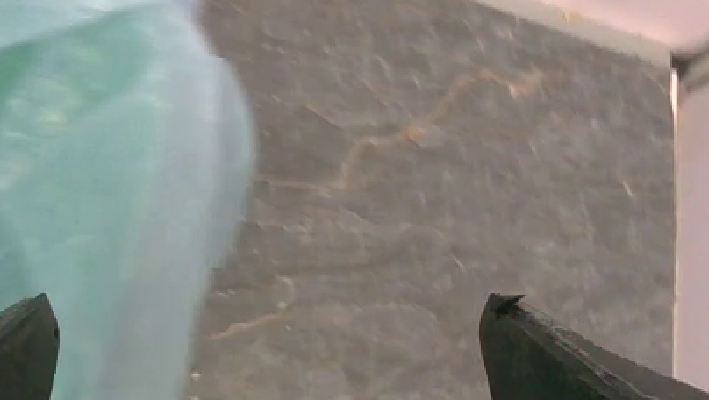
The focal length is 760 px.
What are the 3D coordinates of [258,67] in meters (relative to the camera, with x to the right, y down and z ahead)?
(-0.065, -0.088, 0.503)

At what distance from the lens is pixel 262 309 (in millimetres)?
463

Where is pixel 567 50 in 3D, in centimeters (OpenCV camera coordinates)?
(16.3, -11.6, 61.2)

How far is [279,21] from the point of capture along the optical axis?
1.698 ft

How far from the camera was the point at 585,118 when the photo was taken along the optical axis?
0.601 meters

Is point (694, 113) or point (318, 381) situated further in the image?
point (694, 113)

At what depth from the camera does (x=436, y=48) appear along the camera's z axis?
563mm

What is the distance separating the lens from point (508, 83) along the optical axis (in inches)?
22.85

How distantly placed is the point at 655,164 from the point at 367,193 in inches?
9.84

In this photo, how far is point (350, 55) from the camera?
1.747ft

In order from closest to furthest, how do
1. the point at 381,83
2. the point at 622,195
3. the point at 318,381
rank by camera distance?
the point at 318,381 < the point at 381,83 < the point at 622,195

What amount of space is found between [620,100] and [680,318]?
0.173m

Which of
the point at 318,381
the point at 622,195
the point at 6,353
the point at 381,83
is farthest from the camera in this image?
the point at 622,195

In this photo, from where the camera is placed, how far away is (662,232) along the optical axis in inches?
23.75

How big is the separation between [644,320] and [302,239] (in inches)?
10.59

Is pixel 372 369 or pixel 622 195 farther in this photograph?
pixel 622 195

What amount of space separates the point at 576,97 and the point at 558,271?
0.457ft

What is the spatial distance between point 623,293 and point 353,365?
222mm

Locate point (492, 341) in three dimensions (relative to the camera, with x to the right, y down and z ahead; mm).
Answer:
(26, 27, 147)

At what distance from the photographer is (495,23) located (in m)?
0.591

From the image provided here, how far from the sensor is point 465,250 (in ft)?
1.740

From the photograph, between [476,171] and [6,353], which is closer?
[6,353]

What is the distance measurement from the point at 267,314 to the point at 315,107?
143 millimetres
